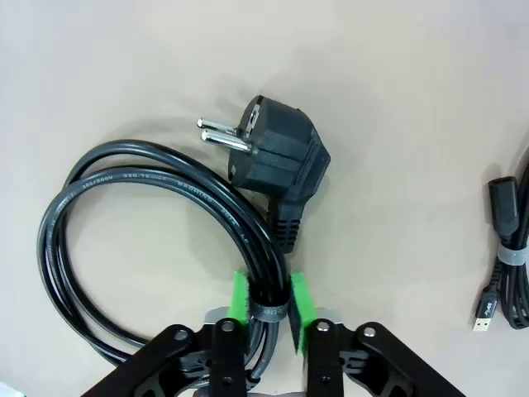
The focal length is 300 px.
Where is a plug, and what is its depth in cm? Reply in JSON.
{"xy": [279, 159], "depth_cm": 10.6}
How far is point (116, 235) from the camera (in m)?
0.15
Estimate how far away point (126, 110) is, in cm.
13.1
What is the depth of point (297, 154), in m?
0.11
